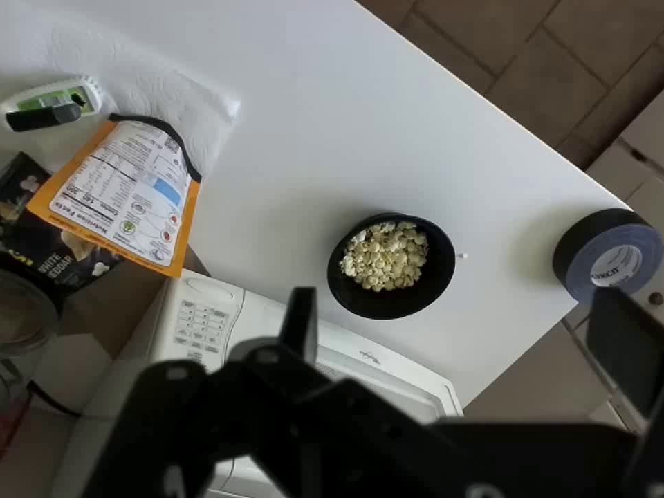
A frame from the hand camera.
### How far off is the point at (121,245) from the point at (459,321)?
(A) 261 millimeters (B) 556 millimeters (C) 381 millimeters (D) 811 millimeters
B

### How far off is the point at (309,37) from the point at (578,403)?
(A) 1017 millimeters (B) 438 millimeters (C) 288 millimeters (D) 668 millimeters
A

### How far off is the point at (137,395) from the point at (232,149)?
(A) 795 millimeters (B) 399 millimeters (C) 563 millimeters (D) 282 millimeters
C

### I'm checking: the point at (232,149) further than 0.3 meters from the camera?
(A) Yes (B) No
A

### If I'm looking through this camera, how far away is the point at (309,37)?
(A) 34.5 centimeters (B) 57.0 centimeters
B

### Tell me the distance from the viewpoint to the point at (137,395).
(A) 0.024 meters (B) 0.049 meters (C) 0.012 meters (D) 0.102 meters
D

